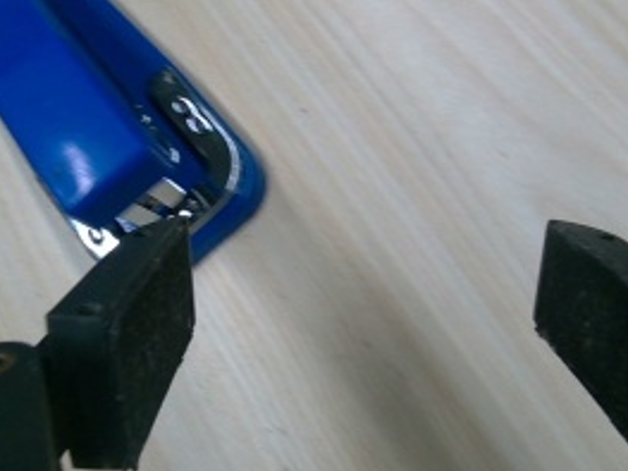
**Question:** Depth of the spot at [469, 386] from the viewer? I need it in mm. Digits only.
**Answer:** 146

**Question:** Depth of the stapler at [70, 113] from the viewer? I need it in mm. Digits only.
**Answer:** 119

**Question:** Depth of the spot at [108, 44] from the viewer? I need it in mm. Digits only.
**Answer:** 167

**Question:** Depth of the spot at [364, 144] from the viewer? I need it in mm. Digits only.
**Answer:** 162

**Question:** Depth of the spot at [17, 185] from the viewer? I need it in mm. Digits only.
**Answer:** 174

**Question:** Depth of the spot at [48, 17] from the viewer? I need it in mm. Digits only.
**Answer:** 130

